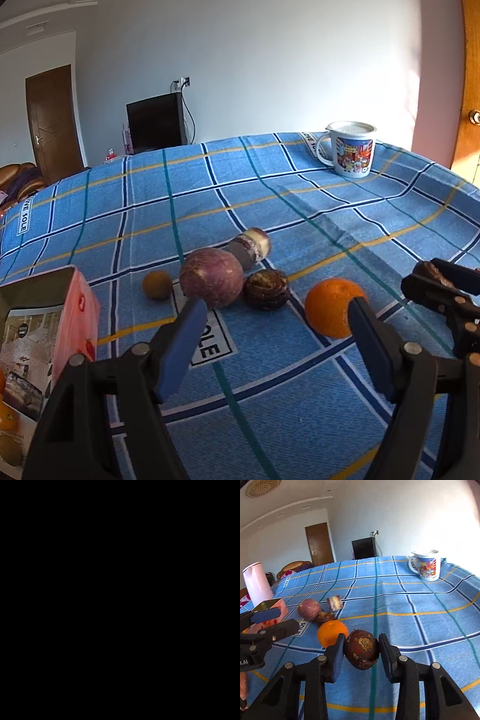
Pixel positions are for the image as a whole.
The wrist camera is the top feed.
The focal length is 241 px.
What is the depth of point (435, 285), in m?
0.12
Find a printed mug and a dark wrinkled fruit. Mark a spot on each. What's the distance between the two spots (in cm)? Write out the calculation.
Printed mug: at (352, 148), depth ≈ 39.9 cm
Dark wrinkled fruit: at (267, 290), depth ≈ 18.0 cm
Offset across the image ≈ 24.8 cm
Depth offset = 39.9 - 18.0 = 21.9 cm
Straight-line distance = √(offset across the image² + depth offset²) = √(24.8² + 21.9²) = 33.1 cm
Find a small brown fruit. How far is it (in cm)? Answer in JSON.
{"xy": [157, 285], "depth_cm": 18.3}
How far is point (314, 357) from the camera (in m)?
0.15
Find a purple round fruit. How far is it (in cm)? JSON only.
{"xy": [211, 276], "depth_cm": 16.1}
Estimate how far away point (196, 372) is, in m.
0.14
